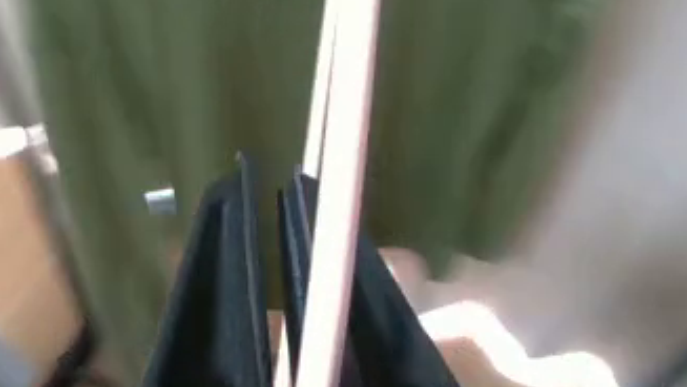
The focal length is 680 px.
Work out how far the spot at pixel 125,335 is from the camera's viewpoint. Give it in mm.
Depth: 609 mm.
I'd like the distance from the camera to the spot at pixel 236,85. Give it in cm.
That's 44.8 cm.
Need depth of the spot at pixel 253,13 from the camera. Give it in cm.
About 41.4 cm from the camera.
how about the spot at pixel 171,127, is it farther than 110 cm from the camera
No
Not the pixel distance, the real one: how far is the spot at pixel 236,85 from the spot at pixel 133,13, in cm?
They're about 8.8 cm apart.
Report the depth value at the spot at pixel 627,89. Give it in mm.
Depth: 743 mm.
